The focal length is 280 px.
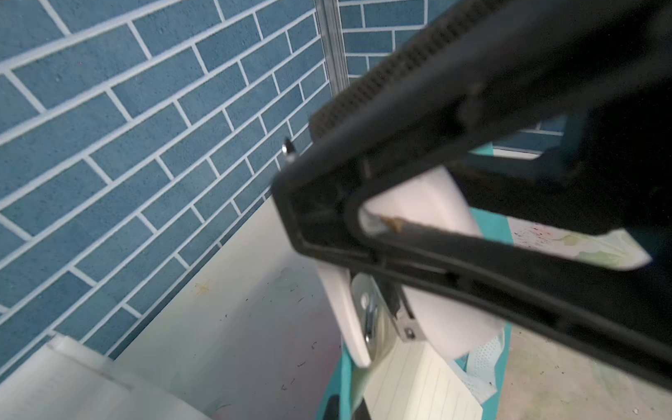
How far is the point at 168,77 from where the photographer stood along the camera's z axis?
39.7 cm

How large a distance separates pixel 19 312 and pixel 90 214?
0.117 meters

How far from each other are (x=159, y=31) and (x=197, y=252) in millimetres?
293

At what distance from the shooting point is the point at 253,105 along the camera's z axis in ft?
1.717

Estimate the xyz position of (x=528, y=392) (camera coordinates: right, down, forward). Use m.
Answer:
(0.194, 0.171, 0.254)

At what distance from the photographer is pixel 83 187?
0.337 m

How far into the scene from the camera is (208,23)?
429mm

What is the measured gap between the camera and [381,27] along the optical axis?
0.572 meters

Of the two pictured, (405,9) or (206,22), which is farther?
(405,9)

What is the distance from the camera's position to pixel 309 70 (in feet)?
2.062

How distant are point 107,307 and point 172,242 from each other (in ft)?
0.368

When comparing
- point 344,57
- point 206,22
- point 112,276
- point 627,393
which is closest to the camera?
point 627,393

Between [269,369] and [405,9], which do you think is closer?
[269,369]

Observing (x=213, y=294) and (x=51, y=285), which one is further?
(x=213, y=294)

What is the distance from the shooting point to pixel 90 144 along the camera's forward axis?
336mm

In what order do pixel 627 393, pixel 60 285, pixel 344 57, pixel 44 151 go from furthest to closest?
pixel 344 57
pixel 60 285
pixel 44 151
pixel 627 393

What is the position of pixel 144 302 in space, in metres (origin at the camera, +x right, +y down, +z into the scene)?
(-0.287, 0.132, 0.417)

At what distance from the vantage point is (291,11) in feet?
1.819

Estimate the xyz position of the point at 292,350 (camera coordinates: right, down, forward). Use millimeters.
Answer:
(-53, 165, 331)

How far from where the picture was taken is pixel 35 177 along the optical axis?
302 millimetres

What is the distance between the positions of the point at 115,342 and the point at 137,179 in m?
0.219

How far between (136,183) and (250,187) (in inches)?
7.66

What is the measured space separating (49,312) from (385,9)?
665 mm
